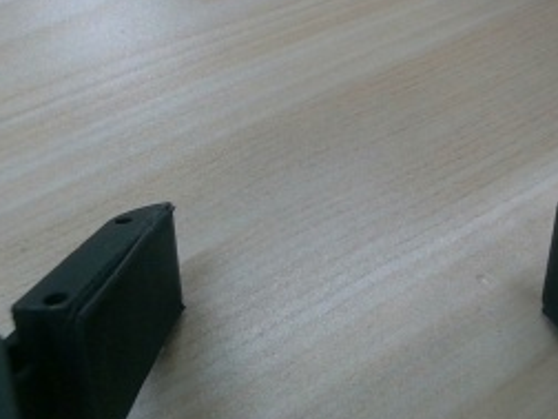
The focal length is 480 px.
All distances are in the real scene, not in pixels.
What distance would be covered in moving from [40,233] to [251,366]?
0.200 ft

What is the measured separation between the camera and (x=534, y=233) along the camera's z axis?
111 mm

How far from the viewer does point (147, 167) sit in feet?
0.420

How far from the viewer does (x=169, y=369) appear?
0.104 m

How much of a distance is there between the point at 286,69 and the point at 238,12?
2.9 centimetres

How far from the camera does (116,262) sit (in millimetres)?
74

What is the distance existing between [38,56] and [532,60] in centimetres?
14.8

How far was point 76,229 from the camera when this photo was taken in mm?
121

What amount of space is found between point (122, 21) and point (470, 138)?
0.112 metres

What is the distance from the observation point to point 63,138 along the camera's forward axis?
13.5 centimetres

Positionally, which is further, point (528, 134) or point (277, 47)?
point (277, 47)

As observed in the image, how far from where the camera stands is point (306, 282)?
0.111 metres

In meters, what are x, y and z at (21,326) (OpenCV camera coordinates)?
(-0.032, 0.015, 0.064)

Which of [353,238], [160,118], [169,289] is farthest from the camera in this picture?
[160,118]

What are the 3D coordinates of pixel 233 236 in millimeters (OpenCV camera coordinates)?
(-11, 6, 117)

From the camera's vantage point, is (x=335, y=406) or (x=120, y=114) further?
(x=120, y=114)

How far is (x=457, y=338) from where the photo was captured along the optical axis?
0.103 meters

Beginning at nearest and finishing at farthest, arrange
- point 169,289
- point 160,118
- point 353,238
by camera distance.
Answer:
1. point 169,289
2. point 353,238
3. point 160,118

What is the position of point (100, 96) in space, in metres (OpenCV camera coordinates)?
(-0.050, -0.032, 0.141)

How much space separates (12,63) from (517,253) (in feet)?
0.494

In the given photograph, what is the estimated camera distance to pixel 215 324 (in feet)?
0.354

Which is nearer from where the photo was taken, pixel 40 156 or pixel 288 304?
pixel 288 304
